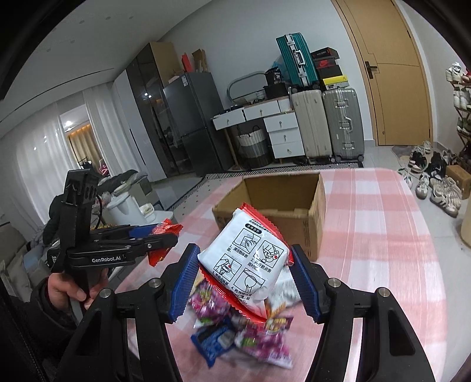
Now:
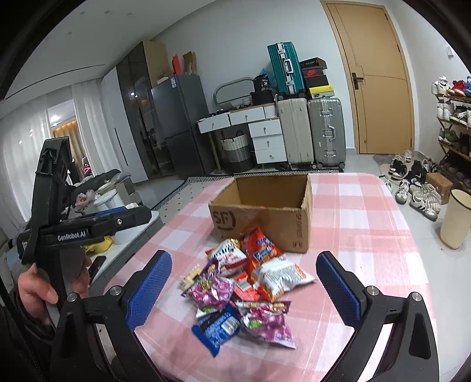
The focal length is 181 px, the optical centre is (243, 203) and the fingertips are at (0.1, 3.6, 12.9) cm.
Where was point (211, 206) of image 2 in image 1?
[215, 211]
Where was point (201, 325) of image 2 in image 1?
[198, 336]
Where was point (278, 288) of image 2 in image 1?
[278, 304]
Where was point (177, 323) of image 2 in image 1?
[178, 330]
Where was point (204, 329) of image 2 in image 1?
[201, 340]
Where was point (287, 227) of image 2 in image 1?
[294, 234]
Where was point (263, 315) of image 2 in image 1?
[258, 334]
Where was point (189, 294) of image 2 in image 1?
[189, 303]
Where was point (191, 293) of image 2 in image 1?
[190, 303]
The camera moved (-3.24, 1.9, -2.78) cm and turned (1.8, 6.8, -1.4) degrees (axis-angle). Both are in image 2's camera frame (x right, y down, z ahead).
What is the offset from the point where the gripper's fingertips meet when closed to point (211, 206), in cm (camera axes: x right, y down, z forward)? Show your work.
Match in image 1: (215, 211)
Lens distortion: small
With the camera's turn undone = (215, 211) rotated by (-1.8, -6.8, 1.4) degrees = (192, 216)
Parallax in x = 192 − 211 = -19 px
Pixels from centre = 192 − 243 = -51 px
Depth = (focal length × move right − pixels from centre × move ahead) / parallax = (181 × (-3.24) − (-51) × (-2.78)) / (-19) = (-586.44 − 141.78) / (-19) = -728.22 / (-19) = 38.3 cm
Right of the camera = (x − centre x) × depth / focal length = (211 − 243) × 38.3 / 181 = -6.8 cm
Down from the camera = (y − centre y) × depth / focal length = (206 − 203) × 38.3 / 181 = 0.6 cm
Offset = (right, down, depth) − fingertips = (-6.8, 0.6, 38.3) − (0.1, 3.6, 12.9) = (-6.9, -3.0, 25.4) cm
Between the fingers? no
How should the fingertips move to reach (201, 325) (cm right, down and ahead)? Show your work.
Match in image 1: (198, 336)
Lens distortion: too large to triangulate
Depth by eye ≈ 22.2 cm
Right of the camera ≈ -6.4 cm
Down from the camera ≈ 18.4 cm
Offset = (right, down, depth) − fingertips = (-6.4, 18.4, 22.2) − (0.1, 3.6, 12.9) = (-6.5, 14.8, 9.3) cm
Between the fingers? no
